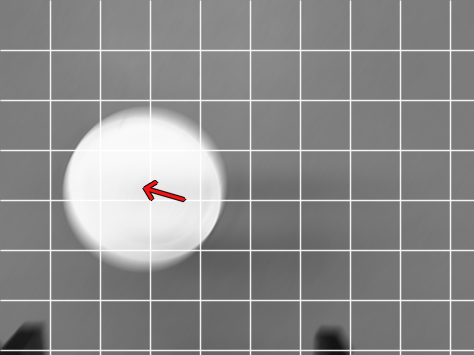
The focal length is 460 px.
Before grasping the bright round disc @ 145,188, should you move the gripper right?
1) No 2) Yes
1
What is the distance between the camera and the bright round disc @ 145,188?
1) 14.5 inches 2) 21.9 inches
2
